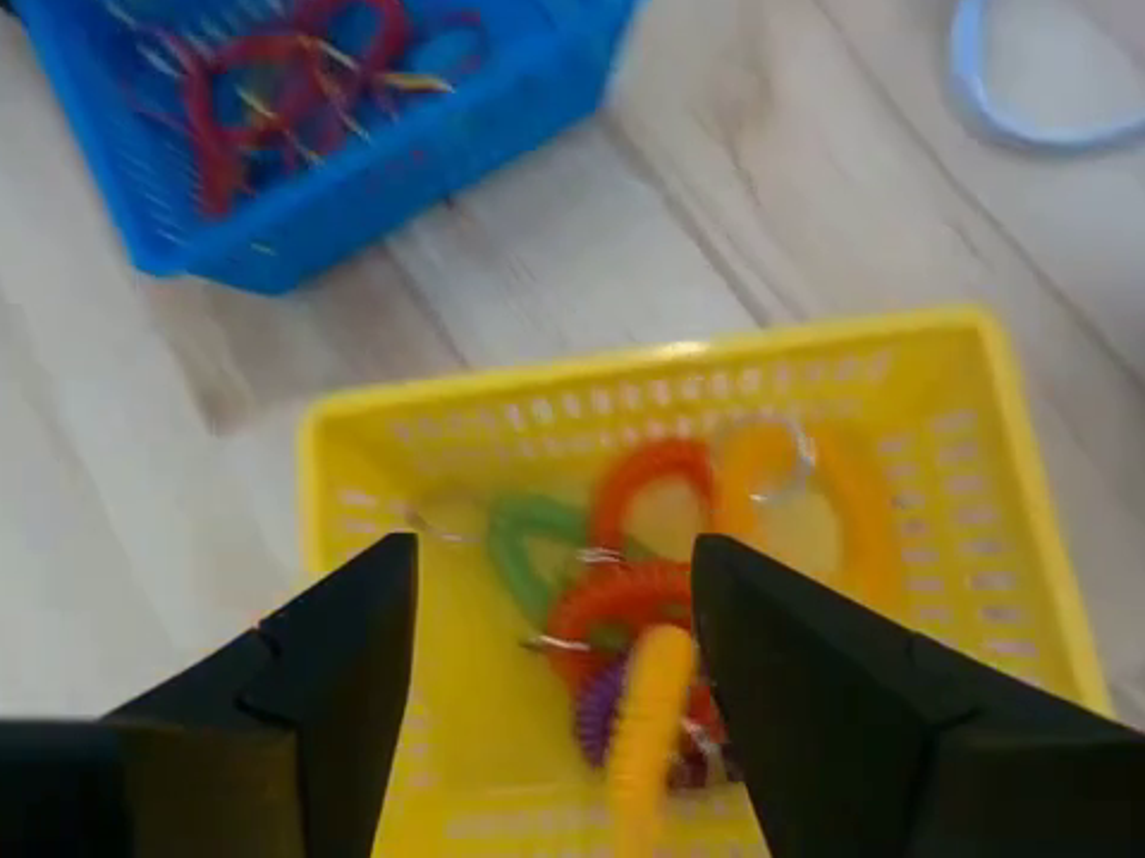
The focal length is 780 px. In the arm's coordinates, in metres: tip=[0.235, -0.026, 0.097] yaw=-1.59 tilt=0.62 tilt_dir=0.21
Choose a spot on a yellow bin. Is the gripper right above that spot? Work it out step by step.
Yellow bin: at (429, 443)
Spot straight below the gripper: (581, 590)
Offset right in the picture ≈ -0.037 m
Offset up in the picture ≈ 0.035 m
Picture right, in the arm's axes = (cos(yaw), sin(yaw)) = (cos(-1.59), sin(-1.59)) = (-0.019, -1.000)
Picture up, in the arm's axes = (-sin(yaw), cos(yaw)) = (1.000, -0.019)
Move = offset right × picture right + offset up × picture up = -0.037 × (-0.019, -1.000) + 0.035 × (1.000, -0.019) = (0.036, 0.036) m
Goal = tip + move = (0.235, -0.026) + (0.036, 0.036) = (0.271, 0.010) m
Distance to move = √(0.036² + 0.036²) = 0.051 m
Lined up (within 0.02 m)? 0.051 ≥ 0.02, so no
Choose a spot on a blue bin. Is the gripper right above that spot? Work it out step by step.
Blue bin: at (340, 204)
Spot straight below the gripper: (581, 590)
Offset right in the picture ≈ -0.062 m
Offset up in the picture ≈ 0.103 m
Picture right, in the arm's axes = (cos(yaw), sin(yaw)) = (cos(-1.59), sin(-1.59)) = (-0.019, -1.000)
Picture up, in the arm's axes = (-sin(yaw), cos(yaw)) = (1.000, -0.019)
Move = offset right × picture right + offset up × picture up = -0.062 × (-0.019, -1.000) + 0.103 × (1.000, -0.019) = (0.104, 0.060) m
Goal = tip + move = (0.235, -0.026) + (0.104, 0.060) = (0.339, 0.034) m
Distance to move = √(0.104² + 0.060²) = 0.120 m
Lined up (within 0.02 m)? 0.120 ≥ 0.02, so no
